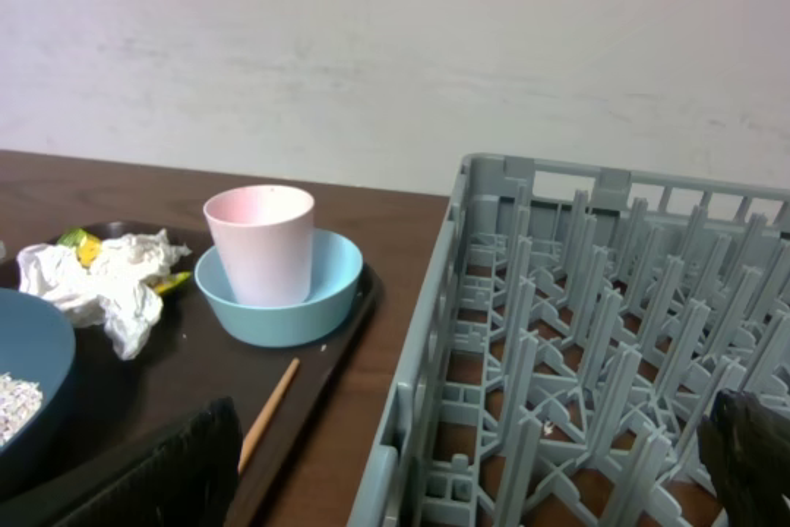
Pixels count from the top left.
- With the picture turned half a revolution, where would the cup lie relative to the gripper, right or left?
- right
- If the camera rolled a full turn around its lens axis, which side of the image would the rice be on, left or right?
- left
- If I pad the canvas so the cup ends up centred, which side needs the extra padding, right or left?
- left
